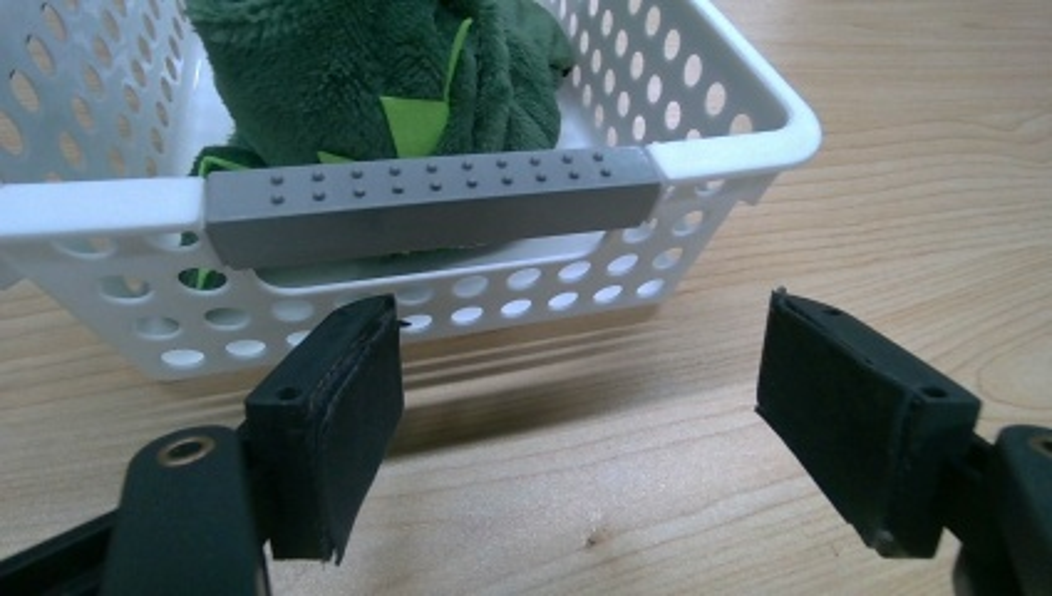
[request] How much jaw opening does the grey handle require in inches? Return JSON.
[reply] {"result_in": 0.6}
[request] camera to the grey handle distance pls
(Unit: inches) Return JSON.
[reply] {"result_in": 3.6}
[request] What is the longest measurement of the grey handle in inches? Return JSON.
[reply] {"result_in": 3.1}
